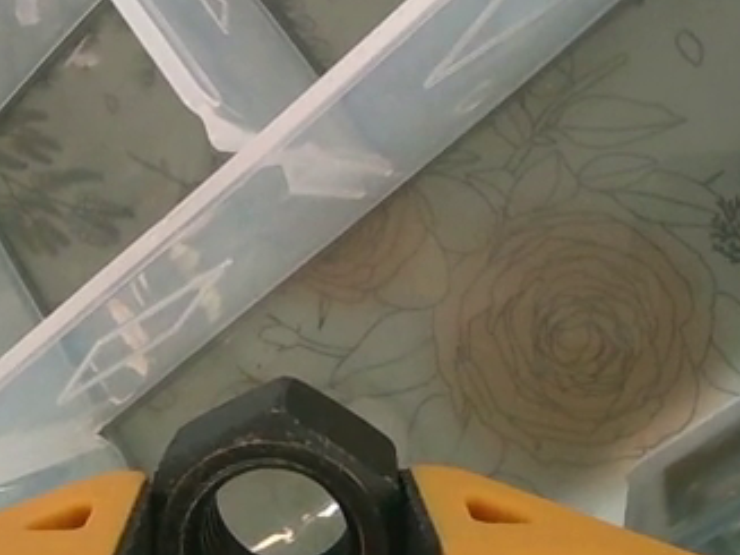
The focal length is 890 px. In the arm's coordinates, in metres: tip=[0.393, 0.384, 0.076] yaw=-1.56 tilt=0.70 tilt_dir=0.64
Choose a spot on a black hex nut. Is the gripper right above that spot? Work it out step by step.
Black hex nut: pixel (277, 431)
Spot straight below the gripper: (434, 425)
Gap right in the picture ≈ 0.004 m
Gap up in the picture ≈ 0.010 m
Picture right, in the arm's axes = (cos(yaw), sin(yaw)) = (cos(-1.56), sin(-1.56)) = (0.011, -1.000)
Picture up, in the arm's axes = (-sin(yaw), cos(yaw)) = (1.000, 0.011)
Move = gap right × picture right + gap up × picture up = 0.004 × (0.011, -1.000) + 0.010 × (1.000, 0.011) = (0.010, -0.004) m
Target = tip + move = (0.393, 0.384) + (0.010, -0.004) = (0.403, 0.380) m
Distance to move = √(0.010² + (-0.004)²) = 0.011 m
Lined up (within 0.02 m)? 0.011 < 0.02, so yes
